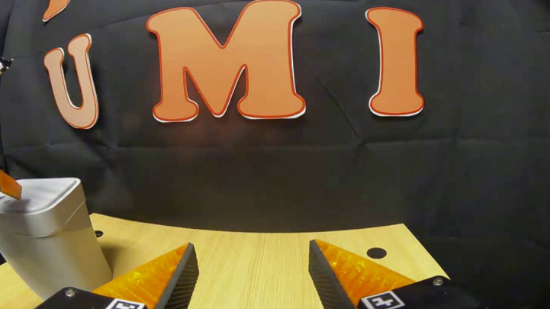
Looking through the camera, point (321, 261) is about 0.123 m away.
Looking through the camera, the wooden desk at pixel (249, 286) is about 0.455 m away.
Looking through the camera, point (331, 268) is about 0.113 m away.
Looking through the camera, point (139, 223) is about 0.668 m away.
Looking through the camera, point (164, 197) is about 0.628 m away.
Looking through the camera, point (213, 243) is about 0.609 m away.
